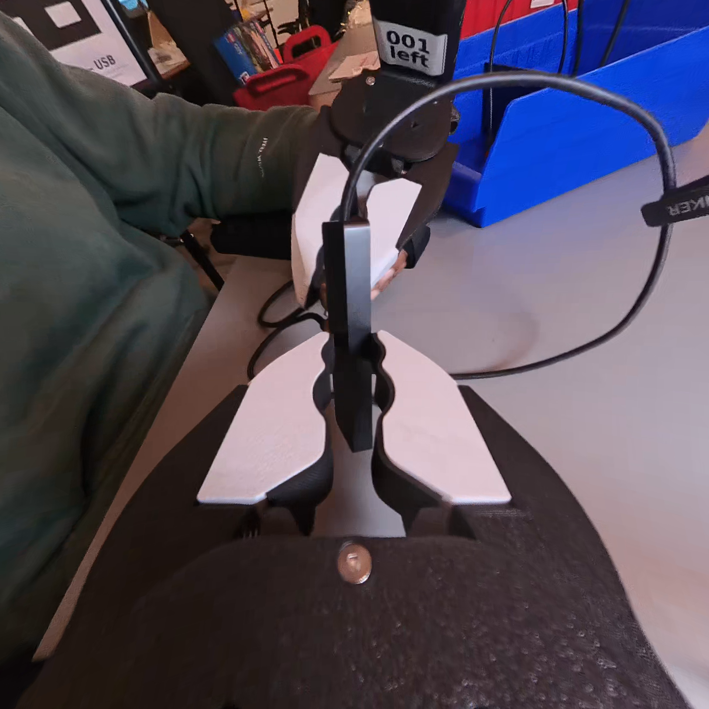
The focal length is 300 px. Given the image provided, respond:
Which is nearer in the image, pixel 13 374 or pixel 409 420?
pixel 409 420

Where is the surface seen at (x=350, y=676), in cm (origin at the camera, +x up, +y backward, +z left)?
(-4.2, -3.9, 0.0)

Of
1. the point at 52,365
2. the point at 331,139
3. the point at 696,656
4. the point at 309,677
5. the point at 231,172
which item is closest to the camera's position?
the point at 309,677

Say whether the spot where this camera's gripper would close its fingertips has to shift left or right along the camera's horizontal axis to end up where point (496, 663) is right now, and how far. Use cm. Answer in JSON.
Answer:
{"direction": "right", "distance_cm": 1.9}

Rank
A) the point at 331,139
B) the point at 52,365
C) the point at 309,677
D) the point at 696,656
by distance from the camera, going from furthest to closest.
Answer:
the point at 52,365
the point at 331,139
the point at 696,656
the point at 309,677

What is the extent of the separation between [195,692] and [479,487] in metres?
0.056

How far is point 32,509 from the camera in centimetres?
18.3

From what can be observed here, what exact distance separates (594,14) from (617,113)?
238 mm

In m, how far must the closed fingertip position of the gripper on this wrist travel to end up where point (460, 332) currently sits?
0.115

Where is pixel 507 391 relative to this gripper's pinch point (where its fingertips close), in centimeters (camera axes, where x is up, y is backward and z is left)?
(-3.2, -4.6, -9.9)

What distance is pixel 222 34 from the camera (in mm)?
864

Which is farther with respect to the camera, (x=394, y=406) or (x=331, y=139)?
(x=331, y=139)

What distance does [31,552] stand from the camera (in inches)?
7.80

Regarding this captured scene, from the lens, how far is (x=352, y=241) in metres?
0.117

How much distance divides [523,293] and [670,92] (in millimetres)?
223

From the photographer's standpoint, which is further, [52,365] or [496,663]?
[52,365]

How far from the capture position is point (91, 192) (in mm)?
266

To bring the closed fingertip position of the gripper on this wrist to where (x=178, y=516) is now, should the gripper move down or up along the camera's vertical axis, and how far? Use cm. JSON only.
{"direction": "down", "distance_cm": 4.1}

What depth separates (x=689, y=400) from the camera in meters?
0.167

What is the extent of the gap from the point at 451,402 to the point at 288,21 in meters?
5.730

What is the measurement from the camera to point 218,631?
0.139 ft

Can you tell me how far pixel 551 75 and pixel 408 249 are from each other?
10.7cm

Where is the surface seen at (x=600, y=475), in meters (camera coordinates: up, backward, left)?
(-0.063, -0.154, -0.128)

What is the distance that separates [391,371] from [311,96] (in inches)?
30.25

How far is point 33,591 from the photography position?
201 mm

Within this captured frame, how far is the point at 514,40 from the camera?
356 mm

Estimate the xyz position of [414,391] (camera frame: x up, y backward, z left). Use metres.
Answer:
(-0.012, -0.092, -0.019)
